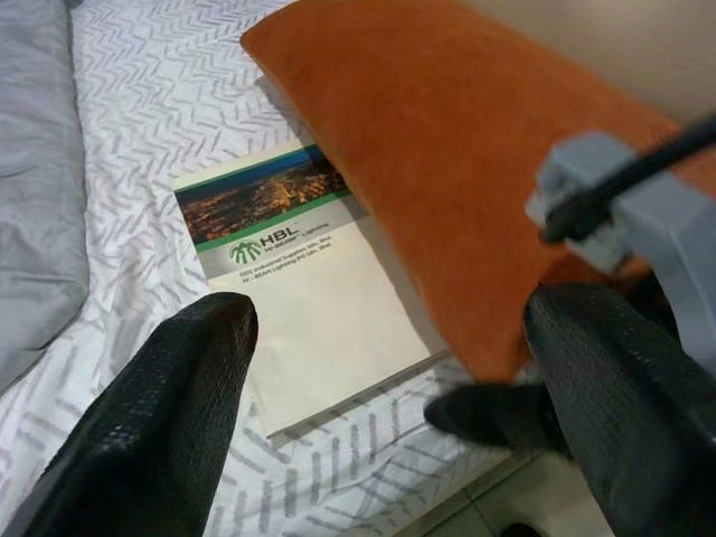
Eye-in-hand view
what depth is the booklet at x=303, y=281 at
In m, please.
Estimated at 0.366 m.
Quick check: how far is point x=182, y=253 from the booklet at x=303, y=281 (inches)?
About 4.5 in.
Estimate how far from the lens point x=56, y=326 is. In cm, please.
Looks like 34.7 cm.
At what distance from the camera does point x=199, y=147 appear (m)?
Roughly 0.490 m.
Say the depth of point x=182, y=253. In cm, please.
I'd estimate 39.3 cm.
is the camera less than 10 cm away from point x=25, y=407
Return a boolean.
False
